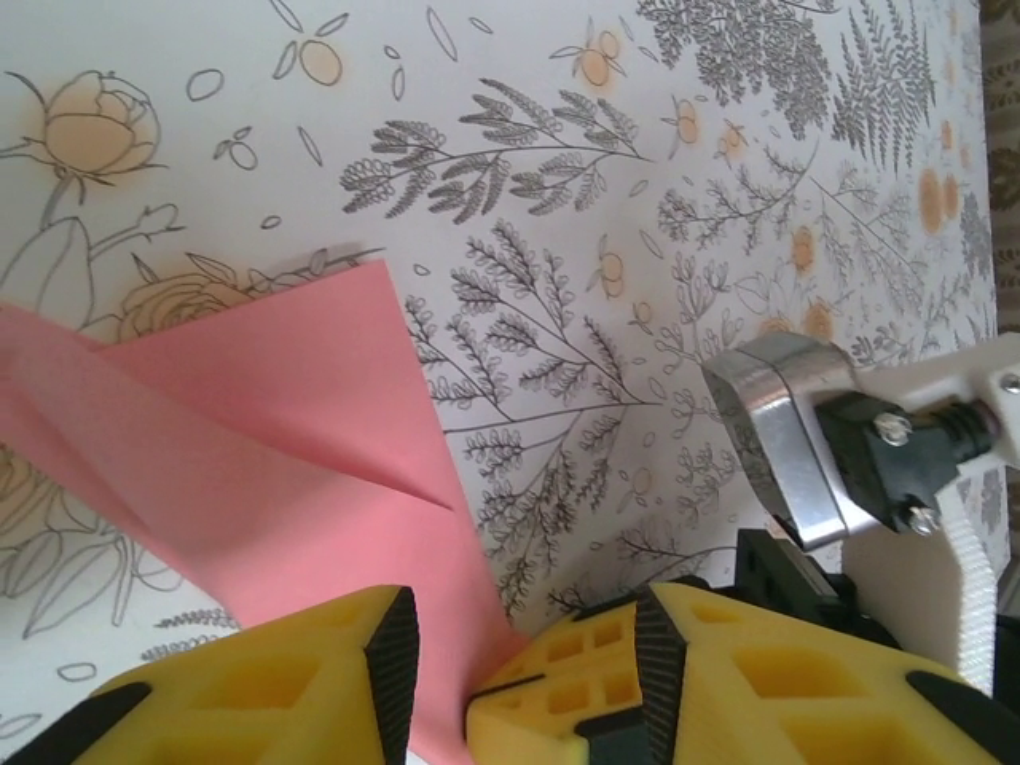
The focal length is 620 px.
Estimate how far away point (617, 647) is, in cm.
15.4
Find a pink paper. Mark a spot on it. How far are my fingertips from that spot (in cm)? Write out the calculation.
Where the fingertips would meet: pixel (527, 610), depth ≈ 9.4 cm
Pink paper: pixel (260, 439), depth ≈ 12.2 cm
Ahead = object depth − fingertip depth = 12.2 − 9.4 = 2.8 cm
Right of the fingertips ≈ -5.2 cm
Down from the fingertips ≈ -2.3 cm
Total distance = √(ahead² + right² + down²) = √(2.8² + (-5.2)² + (-2.3)²) = 6.3 cm
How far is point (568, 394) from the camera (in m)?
0.182
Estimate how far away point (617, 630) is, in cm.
16.2
